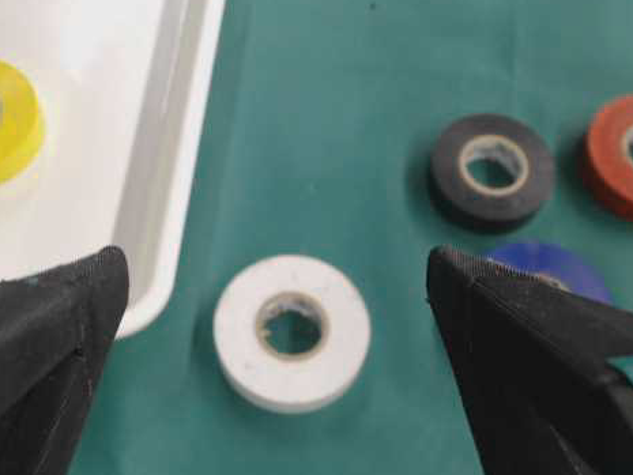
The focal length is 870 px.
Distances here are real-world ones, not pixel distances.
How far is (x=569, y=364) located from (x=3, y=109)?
1.352 feet

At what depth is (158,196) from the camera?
1.470 ft

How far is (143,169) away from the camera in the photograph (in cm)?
47.1

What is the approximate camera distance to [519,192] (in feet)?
1.523

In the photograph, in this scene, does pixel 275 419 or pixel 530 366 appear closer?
pixel 530 366

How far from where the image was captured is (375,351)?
43.8 cm

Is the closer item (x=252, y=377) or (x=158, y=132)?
(x=252, y=377)

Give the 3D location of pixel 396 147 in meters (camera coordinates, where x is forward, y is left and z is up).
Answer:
(0.492, -0.045, 0.051)

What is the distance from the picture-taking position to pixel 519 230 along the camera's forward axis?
0.476 metres

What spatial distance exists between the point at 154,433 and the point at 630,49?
1.187ft

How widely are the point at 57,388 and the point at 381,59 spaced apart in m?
0.410

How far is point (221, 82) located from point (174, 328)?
153 millimetres

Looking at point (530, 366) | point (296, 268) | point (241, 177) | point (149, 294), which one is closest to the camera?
point (530, 366)

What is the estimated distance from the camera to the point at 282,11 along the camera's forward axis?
52.7 centimetres

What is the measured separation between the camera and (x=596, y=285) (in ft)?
1.448

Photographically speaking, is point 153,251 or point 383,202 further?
point 383,202

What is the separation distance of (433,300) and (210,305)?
0.941 ft

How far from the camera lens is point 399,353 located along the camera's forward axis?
0.439m

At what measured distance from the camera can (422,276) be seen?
1.504 ft

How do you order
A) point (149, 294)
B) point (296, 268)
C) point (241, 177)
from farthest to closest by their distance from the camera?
point (241, 177), point (296, 268), point (149, 294)

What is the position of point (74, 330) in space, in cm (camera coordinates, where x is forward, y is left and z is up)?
(13.7, 3.9, -1.5)

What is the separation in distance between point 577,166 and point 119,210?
0.256 meters

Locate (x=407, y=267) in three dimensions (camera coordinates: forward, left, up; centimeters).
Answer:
(46.0, -4.8, -1.6)
